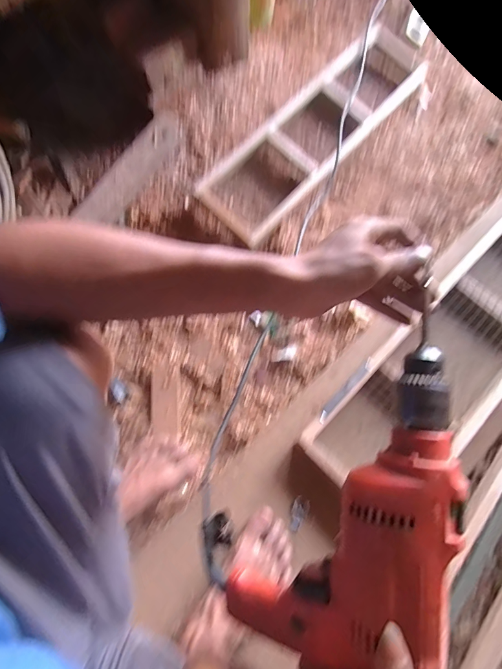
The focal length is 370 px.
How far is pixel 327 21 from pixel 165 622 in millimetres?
1324

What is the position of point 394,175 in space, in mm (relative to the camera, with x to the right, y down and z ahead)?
(321, -356, 841)

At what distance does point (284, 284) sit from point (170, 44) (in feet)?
2.451

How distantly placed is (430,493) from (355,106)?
871mm

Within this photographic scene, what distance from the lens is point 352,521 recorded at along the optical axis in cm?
28.1

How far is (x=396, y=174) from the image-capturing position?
2.763 ft

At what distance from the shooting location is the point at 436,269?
2.447 ft

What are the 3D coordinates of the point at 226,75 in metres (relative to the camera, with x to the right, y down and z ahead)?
(-0.055, -0.569, 0.823)

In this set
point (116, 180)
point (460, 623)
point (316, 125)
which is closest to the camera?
point (460, 623)

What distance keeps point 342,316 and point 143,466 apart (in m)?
0.441

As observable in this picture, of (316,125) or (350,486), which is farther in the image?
(316,125)

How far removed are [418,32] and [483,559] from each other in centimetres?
117.4

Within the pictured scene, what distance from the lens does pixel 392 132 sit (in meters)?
0.868

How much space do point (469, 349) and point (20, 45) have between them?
1006 millimetres

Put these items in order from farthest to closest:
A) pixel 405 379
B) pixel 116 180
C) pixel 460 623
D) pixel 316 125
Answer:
pixel 316 125
pixel 116 180
pixel 460 623
pixel 405 379

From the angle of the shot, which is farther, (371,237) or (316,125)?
(316,125)

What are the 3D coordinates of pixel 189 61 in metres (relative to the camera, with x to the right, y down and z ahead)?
(-0.128, -0.569, 0.782)

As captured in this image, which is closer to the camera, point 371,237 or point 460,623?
point 371,237

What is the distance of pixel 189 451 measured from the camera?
635 millimetres

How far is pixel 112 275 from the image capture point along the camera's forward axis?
0.828ft

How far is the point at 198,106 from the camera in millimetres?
798

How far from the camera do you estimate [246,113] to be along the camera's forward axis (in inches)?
32.32

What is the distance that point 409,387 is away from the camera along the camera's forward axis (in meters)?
0.281
